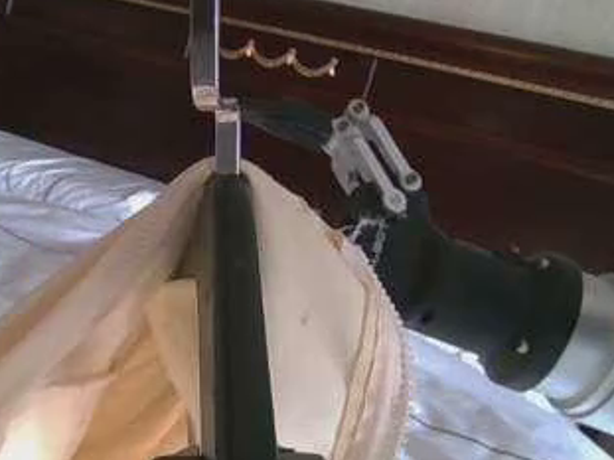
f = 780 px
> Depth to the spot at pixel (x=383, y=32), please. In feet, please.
5.9
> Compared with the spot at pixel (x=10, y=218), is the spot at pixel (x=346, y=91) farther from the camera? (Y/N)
Y
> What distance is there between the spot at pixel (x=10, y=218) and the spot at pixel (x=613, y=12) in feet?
4.1
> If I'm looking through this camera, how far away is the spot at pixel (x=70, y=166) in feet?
6.1
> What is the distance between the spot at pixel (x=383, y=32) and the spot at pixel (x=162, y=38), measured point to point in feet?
1.9
